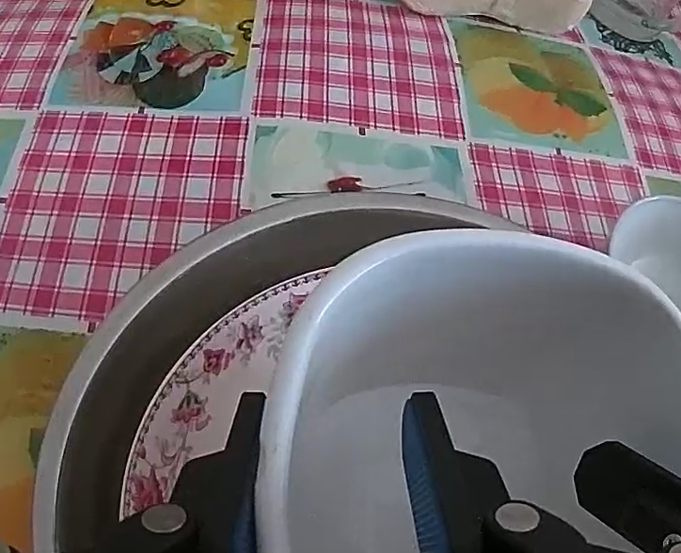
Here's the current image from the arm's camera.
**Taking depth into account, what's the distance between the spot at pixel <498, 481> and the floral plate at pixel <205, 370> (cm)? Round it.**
11 cm.

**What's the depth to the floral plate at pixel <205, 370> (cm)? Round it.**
18 cm.

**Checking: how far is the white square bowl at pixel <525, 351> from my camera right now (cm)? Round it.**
15 cm.

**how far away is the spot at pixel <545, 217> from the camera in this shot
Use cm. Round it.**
30 cm.

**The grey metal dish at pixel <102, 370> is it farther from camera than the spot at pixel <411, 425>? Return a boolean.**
True

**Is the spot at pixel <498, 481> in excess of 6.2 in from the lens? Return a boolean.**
False

